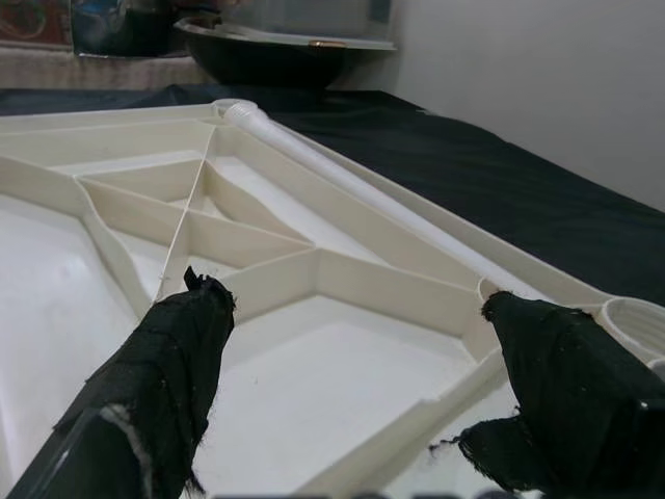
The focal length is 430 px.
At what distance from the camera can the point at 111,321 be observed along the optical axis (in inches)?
8.50

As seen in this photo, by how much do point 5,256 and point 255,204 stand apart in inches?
6.52

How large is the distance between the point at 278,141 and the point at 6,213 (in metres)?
0.227

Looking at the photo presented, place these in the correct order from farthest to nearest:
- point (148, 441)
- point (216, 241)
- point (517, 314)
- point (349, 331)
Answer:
point (216, 241)
point (349, 331)
point (517, 314)
point (148, 441)

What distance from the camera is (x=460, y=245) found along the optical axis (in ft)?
0.913

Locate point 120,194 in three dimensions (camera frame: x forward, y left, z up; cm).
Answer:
(29.8, 15.5, 4.0)

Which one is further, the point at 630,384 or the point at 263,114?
the point at 263,114

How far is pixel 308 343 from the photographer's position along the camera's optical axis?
0.740ft

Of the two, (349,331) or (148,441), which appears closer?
(148,441)

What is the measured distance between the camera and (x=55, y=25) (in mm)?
848

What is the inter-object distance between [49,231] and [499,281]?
29.0cm

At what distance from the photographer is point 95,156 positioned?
1.289 feet

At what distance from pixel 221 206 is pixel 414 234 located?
0.536ft

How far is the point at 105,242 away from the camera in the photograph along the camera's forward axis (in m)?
0.263

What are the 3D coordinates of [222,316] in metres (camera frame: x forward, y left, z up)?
(0.099, 0.027, -0.015)

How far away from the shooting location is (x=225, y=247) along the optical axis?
28.6 centimetres

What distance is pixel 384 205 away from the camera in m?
0.312

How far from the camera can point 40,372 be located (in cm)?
18.3

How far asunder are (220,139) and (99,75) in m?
0.630

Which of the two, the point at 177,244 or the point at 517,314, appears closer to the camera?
the point at 517,314

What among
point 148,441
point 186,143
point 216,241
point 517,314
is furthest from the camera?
point 186,143

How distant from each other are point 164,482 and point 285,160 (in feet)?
1.144

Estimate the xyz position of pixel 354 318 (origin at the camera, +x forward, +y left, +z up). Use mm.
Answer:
(243, -10, -39)
